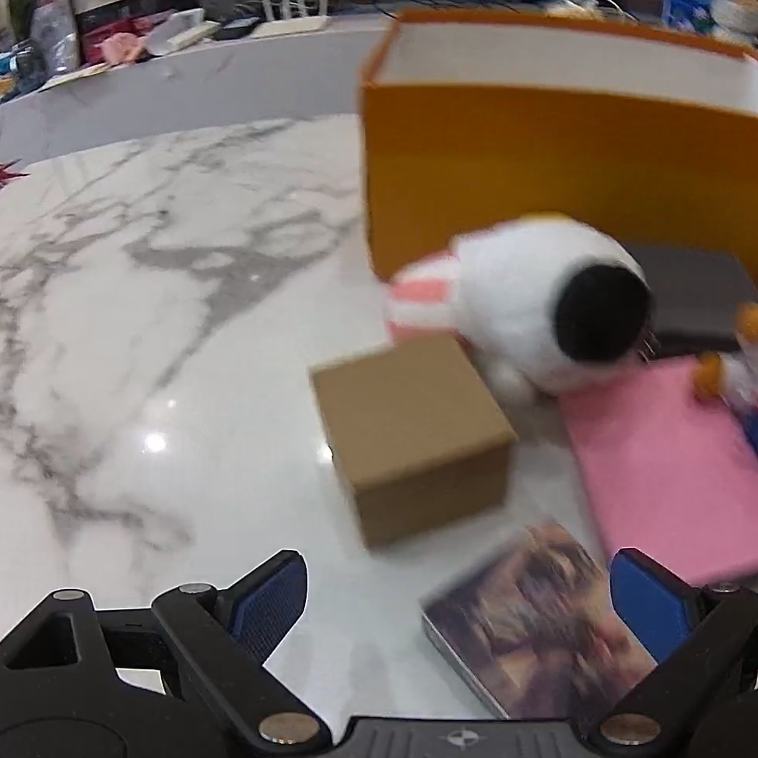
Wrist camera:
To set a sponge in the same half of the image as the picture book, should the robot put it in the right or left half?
right
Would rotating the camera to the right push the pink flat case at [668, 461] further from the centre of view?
no
